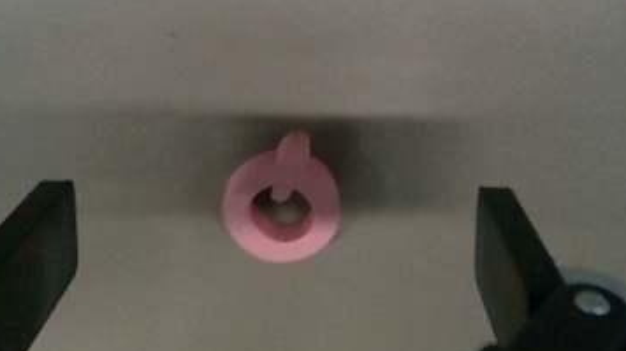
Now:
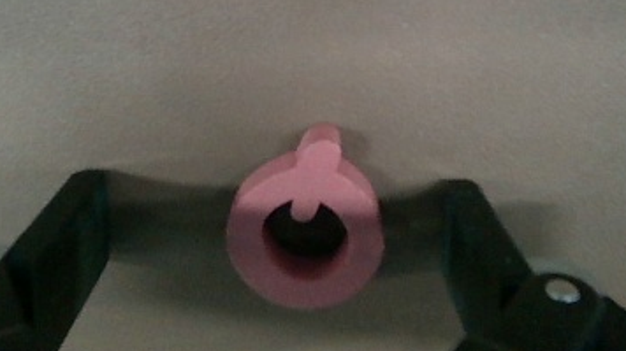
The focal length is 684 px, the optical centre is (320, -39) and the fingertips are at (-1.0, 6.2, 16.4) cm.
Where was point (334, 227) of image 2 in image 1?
[304, 205]
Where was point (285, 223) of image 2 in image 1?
[267, 202]
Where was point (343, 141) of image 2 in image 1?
[312, 143]
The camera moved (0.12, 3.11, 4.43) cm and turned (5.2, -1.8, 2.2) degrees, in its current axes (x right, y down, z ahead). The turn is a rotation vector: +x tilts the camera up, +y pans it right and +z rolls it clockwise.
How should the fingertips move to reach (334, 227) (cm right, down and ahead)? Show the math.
Same point in image 1: (304, 205)
Lens distortion: small
Without the rotation = (304, 205) rotated by (-5.2, 1.8, -2.2) degrees = (336, 278)
Shift in y = 278 - 227 = 51 px
Pixels from centre = 278 - (-39) = 317 px
Depth = (focal length * move down - pixels from centre * move ahead) / shift = (684 * 3.11 - 317 * 4.43) / 51 = (2127.24 - 1404.31) / 51 = 722.93 / 51 = 14.2 cm
Right of the camera = (x - centre x) * depth / focal length = (334 - 320) * 14.2 / 684 = 0.3 cm
Down from the camera = (y - centre y) * depth / focal length = (227 - (-39)) * 14.2 / 684 = 5.5 cm
From the fingertips = (right, down, depth) - fingertips = (0.3, 5.5, 14.2) - (-1.0, 6.2, 16.4) = (1.3, -0.7, -2.2) cm
Is that point where the fingertips would close? yes
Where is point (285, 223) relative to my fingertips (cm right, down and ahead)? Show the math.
Same point in image 1: (267, 202)
Lens distortion: small
Without the rotation = (267, 202) rotated by (-5.2, 1.8, -2.2) degrees = (298, 275)
Shift in y = 275 - 223 = 52 px
Pixels from centre = 275 - (-39) = 314 px
Depth = (focal length * move down - pixels from centre * move ahead) / shift = (684 * 3.11 - 314 * 4.43) / 52 = (2127.24 - 1391.02) / 52 = 736.22 / 52 = 14.2 cm
Right of the camera = (x - centre x) * depth / focal length = (285 - 320) * 14.2 / 684 = -0.7 cm
Down from the camera = (y - centre y) * depth / focal length = (223 - (-39)) * 14.2 / 684 = 5.4 cm
From the fingertips = (right, down, depth) - fingertips = (-0.7, 5.4, 14.2) - (-1.0, 6.2, 16.4) = (0.3, -0.8, -2.2) cm
Is that point where the fingertips would close? yes
